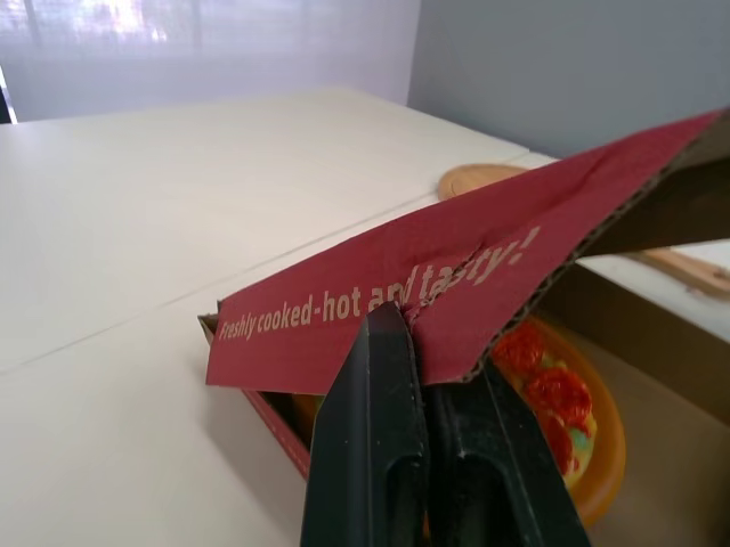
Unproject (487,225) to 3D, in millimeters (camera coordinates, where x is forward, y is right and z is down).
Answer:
(93, 25, -10)

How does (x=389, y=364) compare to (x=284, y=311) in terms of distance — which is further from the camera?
(x=284, y=311)

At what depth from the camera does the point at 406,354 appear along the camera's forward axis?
7.1cm

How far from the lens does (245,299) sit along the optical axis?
0.190 m

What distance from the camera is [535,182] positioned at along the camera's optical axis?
0.282ft

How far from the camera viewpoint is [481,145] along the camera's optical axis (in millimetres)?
687

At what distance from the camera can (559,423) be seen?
8.23 inches

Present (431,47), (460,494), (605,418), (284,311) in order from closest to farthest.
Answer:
(460,494)
(284,311)
(605,418)
(431,47)

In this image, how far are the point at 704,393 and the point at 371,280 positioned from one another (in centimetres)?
25.0

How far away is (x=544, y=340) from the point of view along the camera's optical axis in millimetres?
264

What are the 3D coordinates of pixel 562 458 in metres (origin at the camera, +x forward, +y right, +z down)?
(0.195, 0.085, 0.080)

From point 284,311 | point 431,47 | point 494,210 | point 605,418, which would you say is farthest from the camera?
point 431,47

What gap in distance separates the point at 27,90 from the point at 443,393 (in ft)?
2.723

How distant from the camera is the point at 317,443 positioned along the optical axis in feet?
0.205

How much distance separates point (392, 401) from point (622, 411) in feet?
0.815

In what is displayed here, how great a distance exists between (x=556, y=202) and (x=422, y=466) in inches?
2.02

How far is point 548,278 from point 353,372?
3.3 centimetres

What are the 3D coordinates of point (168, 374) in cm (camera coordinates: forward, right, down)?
(23.8, -10.6, 5.3)

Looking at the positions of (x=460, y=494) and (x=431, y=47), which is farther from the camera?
(x=431, y=47)

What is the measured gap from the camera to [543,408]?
0.222 m

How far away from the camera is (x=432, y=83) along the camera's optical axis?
2.606 feet

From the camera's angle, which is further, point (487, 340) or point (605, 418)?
point (605, 418)

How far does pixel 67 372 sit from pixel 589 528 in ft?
0.870
